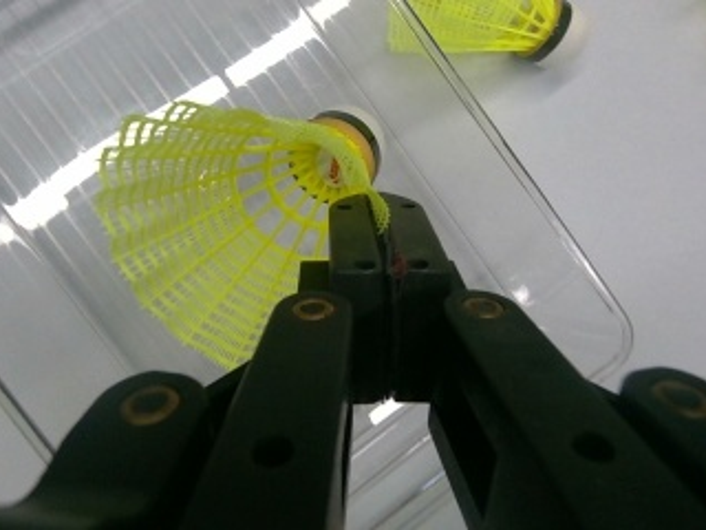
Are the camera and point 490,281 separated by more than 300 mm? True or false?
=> false
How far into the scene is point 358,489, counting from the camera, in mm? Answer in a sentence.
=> In this image, the depth of point 358,489 is roughly 209 mm.
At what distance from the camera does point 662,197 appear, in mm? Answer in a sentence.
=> The distance between the lens and point 662,197 is 227 mm.
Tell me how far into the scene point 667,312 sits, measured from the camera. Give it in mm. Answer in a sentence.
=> Seen from the camera, point 667,312 lies at a depth of 227 mm.
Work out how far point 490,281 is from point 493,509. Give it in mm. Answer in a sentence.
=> As the crow flies, point 490,281 to point 493,509 is 159 mm.
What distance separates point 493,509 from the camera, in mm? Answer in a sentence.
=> From the viewpoint of this photo, point 493,509 is 64 mm away.
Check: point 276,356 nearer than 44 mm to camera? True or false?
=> false
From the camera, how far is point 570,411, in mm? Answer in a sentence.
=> From the lens, point 570,411 is about 57 mm away.
